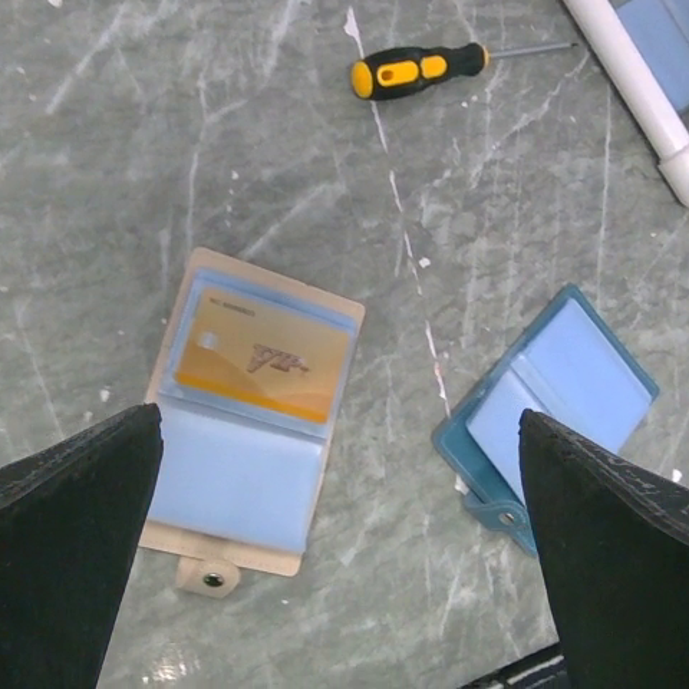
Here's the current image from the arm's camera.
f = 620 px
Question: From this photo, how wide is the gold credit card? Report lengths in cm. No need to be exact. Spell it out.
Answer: Five centimetres.

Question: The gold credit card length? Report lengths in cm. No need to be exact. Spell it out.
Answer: Nine centimetres.

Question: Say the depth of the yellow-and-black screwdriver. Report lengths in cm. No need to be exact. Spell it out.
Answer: Thirty-eight centimetres.

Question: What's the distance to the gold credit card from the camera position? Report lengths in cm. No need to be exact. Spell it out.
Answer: Thirty-four centimetres.

